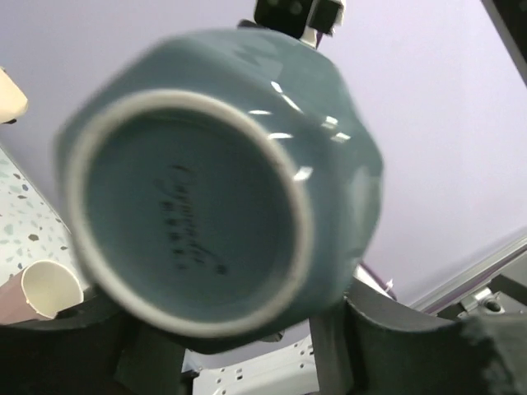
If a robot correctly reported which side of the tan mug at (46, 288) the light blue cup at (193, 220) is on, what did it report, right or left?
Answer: Right
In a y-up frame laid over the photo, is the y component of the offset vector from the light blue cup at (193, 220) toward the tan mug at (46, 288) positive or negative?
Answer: Negative
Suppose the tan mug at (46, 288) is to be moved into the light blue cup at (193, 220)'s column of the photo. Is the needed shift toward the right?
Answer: Yes
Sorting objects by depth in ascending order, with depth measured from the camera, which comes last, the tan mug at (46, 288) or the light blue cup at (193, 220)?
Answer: The tan mug
